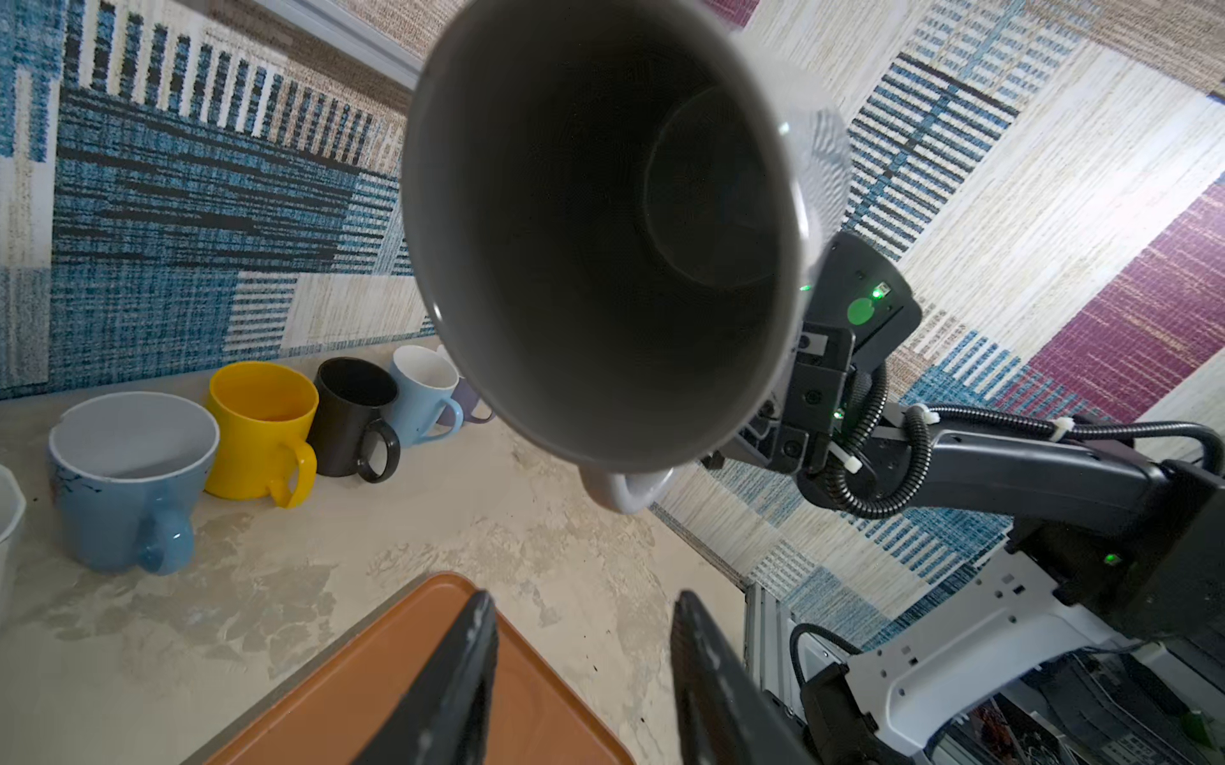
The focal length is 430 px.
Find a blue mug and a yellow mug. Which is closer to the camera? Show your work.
Blue mug: pixel (129, 444), depth ≈ 31.9 cm
Yellow mug: pixel (261, 402), depth ≈ 41.7 cm
Compare the depths: 31.9 < 41.7
Closer: blue mug
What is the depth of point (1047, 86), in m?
0.51
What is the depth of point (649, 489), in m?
0.13
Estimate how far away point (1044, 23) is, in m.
0.50
